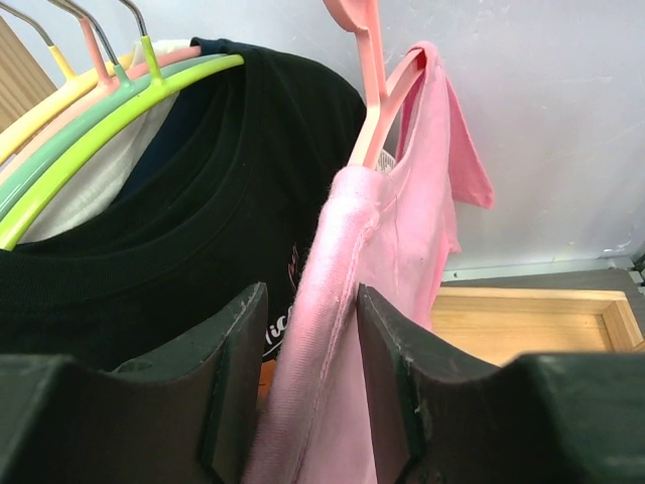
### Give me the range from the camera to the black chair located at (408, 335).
I don't see any black chair in this image.

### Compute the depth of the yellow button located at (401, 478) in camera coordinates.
I'd need a view that shows the yellow button, and this one doesn't.

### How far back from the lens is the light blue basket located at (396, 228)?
This image doesn't seem to have a light blue basket in it.

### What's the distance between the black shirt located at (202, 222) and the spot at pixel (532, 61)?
Approx. 38.5 cm

